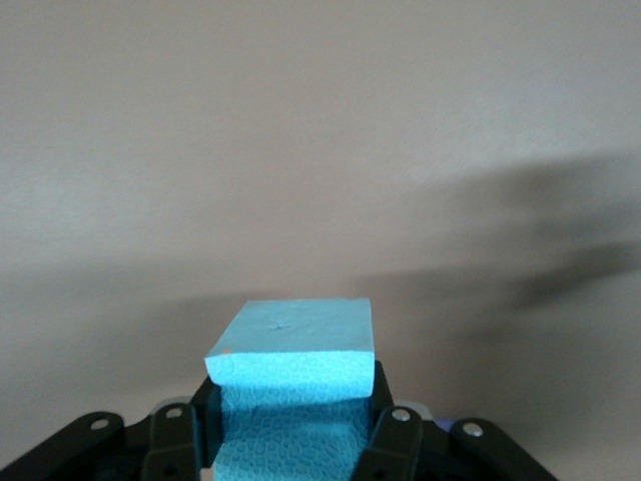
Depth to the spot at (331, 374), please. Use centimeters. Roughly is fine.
It's 13 cm away.

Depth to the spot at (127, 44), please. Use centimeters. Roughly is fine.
It's 31 cm away.

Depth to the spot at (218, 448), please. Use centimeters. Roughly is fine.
It's 13 cm away.

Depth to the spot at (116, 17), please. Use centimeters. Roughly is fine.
It's 31 cm away.

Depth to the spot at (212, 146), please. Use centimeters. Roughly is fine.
It's 32 cm away.

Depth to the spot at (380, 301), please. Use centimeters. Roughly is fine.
It's 34 cm away.

